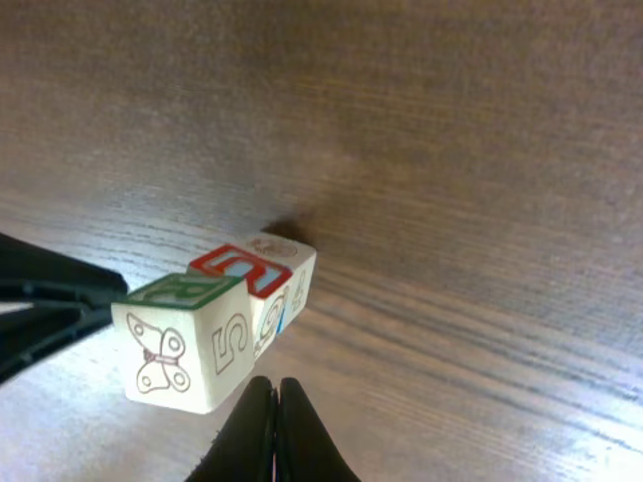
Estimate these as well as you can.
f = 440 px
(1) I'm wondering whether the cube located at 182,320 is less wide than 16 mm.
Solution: no
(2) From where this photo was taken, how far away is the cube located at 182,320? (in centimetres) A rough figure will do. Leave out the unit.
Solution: 11
